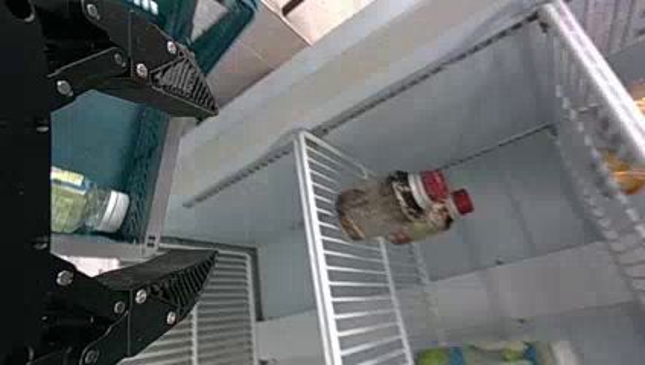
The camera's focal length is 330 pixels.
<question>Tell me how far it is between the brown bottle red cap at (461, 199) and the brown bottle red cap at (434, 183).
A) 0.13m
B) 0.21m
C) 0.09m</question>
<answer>A) 0.13m</answer>
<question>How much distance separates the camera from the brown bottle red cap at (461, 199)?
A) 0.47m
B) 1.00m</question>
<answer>A) 0.47m</answer>
